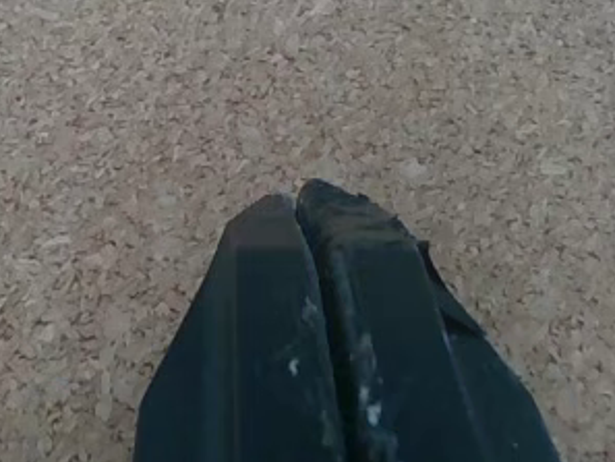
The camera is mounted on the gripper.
- From the camera's point of view, is the spot at pixel [448, 94] more than 20 cm away?
- no
- More than 20 cm between the camera and the spot at pixel [166, 154]?
- no
- Please tell me the depth of the spot at pixel [558, 262] as seen from the camera.
- about 10.7 cm
- the depth at the spot at pixel [576, 237]?
- about 10.9 cm
